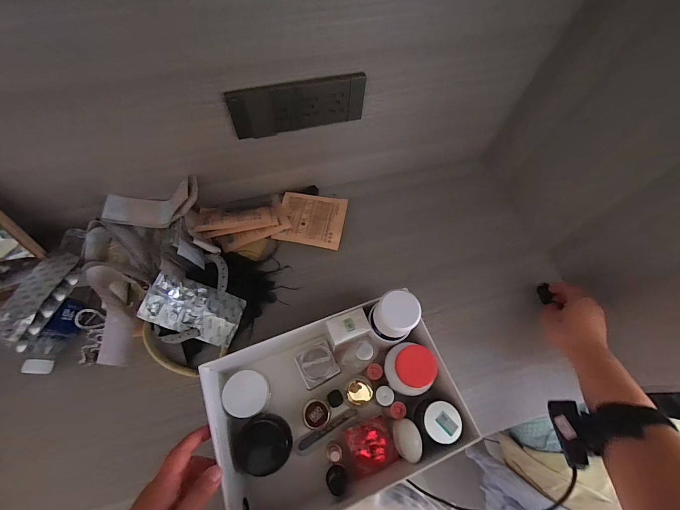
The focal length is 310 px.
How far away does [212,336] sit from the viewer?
465mm

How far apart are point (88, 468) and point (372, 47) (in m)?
0.767

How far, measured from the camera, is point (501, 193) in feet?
1.831

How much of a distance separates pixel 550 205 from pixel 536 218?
0.031 metres

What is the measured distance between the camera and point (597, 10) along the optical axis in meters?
0.391

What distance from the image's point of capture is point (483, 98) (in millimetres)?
520

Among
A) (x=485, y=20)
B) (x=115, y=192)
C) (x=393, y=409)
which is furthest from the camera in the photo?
(x=115, y=192)

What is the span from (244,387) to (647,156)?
1.963 ft

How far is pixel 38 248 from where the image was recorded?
473mm

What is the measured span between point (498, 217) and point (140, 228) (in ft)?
2.077

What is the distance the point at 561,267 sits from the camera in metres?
0.560

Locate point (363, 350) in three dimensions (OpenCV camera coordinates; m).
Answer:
(0.030, 0.124, 0.400)

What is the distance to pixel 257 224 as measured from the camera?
53.2 centimetres

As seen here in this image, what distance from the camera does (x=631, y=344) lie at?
48.0 cm

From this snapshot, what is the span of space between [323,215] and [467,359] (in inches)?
14.36

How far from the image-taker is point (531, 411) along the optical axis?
486 millimetres

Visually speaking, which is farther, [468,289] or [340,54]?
[468,289]

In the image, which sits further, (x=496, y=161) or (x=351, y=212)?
(x=351, y=212)

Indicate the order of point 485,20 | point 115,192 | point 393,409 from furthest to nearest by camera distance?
point 115,192
point 485,20
point 393,409

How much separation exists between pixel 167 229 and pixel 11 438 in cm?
34.5

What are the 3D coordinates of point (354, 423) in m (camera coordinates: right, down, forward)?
(0.020, 0.244, 0.444)

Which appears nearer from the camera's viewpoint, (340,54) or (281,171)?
(340,54)

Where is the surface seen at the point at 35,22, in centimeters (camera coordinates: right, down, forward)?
(-50.3, -38.4, 50.9)
